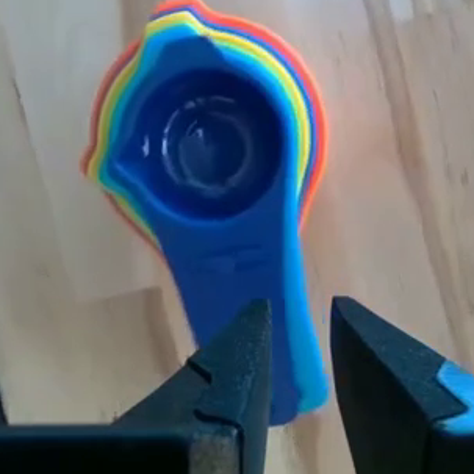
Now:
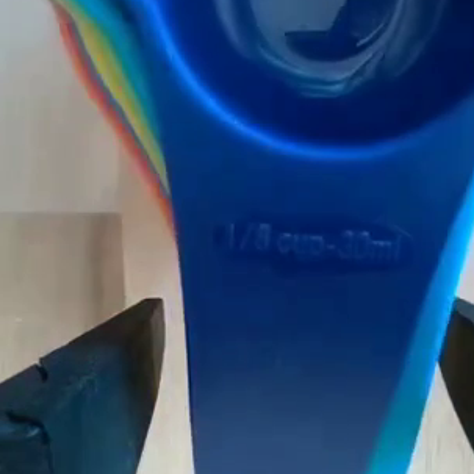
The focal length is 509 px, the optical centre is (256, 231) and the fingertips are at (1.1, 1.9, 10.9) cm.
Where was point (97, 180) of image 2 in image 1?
[142, 269]
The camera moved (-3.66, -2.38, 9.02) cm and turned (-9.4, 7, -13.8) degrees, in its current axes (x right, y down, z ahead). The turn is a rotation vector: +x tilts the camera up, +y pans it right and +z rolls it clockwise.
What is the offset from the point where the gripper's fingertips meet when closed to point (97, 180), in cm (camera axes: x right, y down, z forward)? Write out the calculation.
Same point in image 1: (142, 269)
Lens distortion: small
Corrected for the turn = (142, 269) rotated by (9.4, -7, 13.8) degrees = (78, 149)
Shift in y = 149 − 180 = -31 px
Pixels from centre = 149 − 231 = -82 px
Depth = (focal length × move down − pixels from centre × move ahead) ÷ shift = (509 × (-2.38) − (-82) × 9.02) ÷ (-31) = (-1211.42 − (-739.64)) ÷ (-31) = -471.78 ÷ (-31) = 15.2 cm
Right of the camera = (x − centre x) × depth ÷ focal length = (97 − 256) × 15.2 ÷ 509 = -4.7 cm
Down from the camera = (y − centre y) × depth ÷ focal length = (180 − 231) × 15.2 ÷ 509 = -1.5 cm
From the fingertips = (right, down, depth) − fingertips = (-4.7, -1.5, 15.2) − (1.1, 1.9, 10.9) = (-5.8, -3.4, 4.3) cm
If I closed now, would that point be between the fingertips? no
